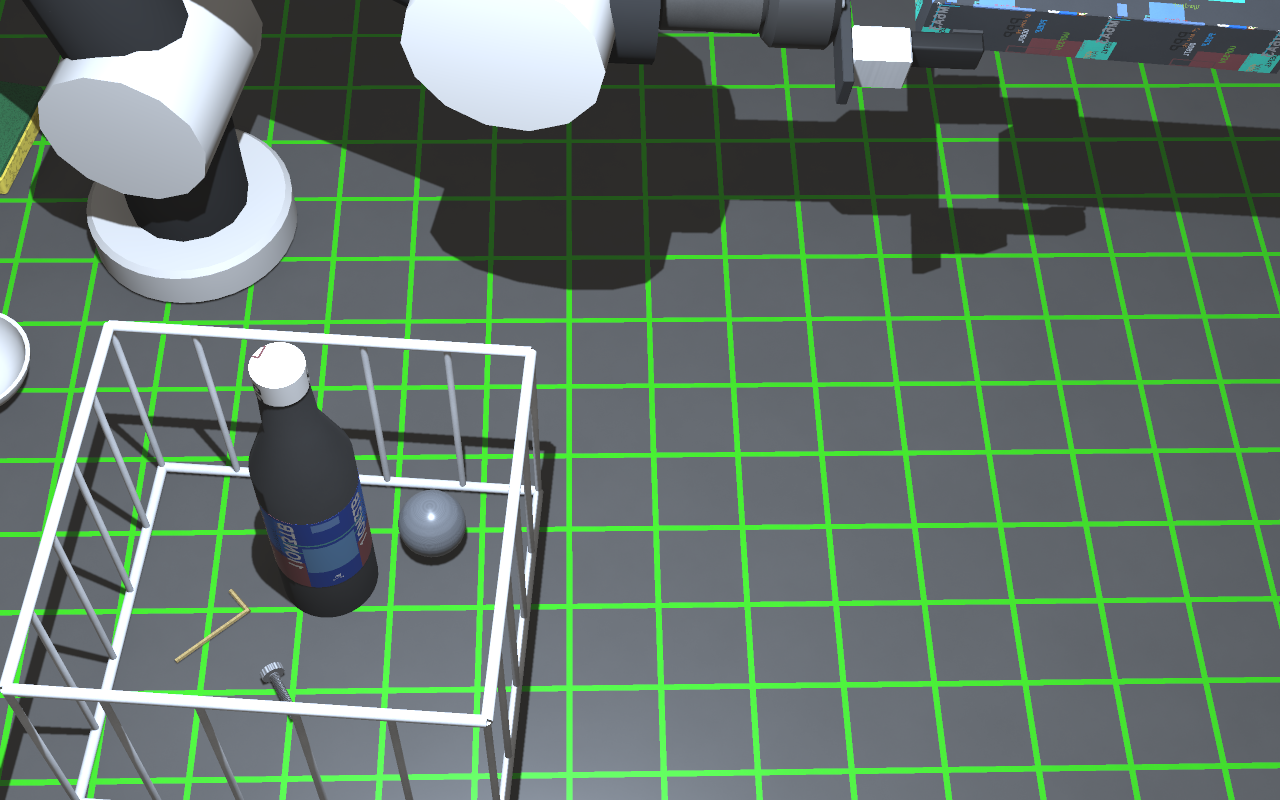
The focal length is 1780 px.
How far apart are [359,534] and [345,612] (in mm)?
75

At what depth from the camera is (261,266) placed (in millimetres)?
1252

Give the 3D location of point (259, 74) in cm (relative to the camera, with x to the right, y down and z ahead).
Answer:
(-29.4, -25.2, 137.7)

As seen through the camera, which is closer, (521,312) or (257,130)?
(521,312)

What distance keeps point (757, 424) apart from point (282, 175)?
1.264ft

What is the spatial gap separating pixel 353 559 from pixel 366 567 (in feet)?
0.082

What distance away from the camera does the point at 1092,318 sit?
126.0 centimetres

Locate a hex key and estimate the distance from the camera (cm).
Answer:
(219, 629), 110.7 cm

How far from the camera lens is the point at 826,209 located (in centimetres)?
131.2

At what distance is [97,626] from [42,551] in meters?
0.112

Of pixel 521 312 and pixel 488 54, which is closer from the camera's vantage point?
pixel 488 54

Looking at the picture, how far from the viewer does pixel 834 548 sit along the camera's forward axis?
1.151 meters

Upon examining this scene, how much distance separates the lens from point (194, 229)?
1.231 metres

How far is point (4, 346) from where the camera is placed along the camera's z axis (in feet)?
3.993

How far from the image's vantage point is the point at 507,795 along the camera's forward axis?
104.5cm

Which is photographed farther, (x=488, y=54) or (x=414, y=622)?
(x=414, y=622)

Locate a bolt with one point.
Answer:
[274,677]

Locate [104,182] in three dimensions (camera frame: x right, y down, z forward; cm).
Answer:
(-35.1, -14.3, 116.9)

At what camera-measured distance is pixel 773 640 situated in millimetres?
1113
